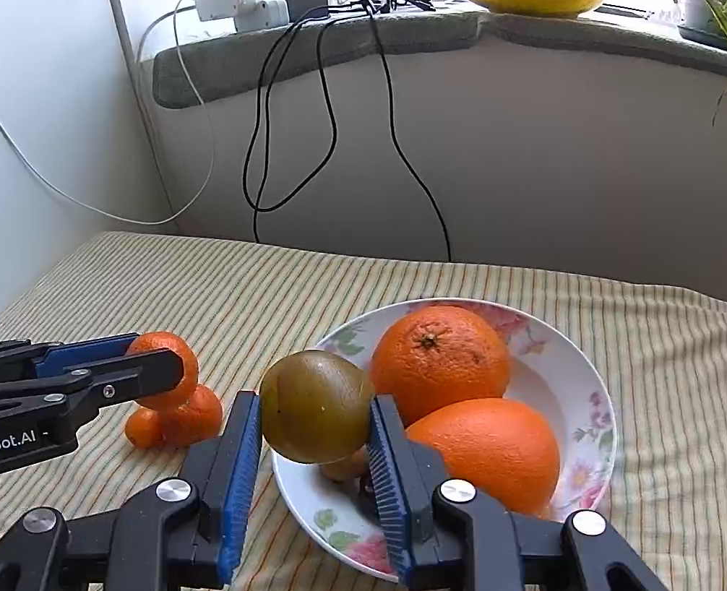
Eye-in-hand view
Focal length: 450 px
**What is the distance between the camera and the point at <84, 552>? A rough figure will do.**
2 inches.

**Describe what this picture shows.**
Two robot grippers hold small round fruits over a striped cloth, with more fruit on a floral plate and cables hanging from a ledge behind.

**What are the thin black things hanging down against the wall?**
They are black cables.

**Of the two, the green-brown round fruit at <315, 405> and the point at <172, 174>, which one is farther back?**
The point at <172, 174>.

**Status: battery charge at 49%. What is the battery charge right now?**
The battery charge is 49%.

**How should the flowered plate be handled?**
Gently, keeping it level.

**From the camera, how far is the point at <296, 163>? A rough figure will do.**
20 inches.

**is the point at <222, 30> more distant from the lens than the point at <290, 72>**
Yes.

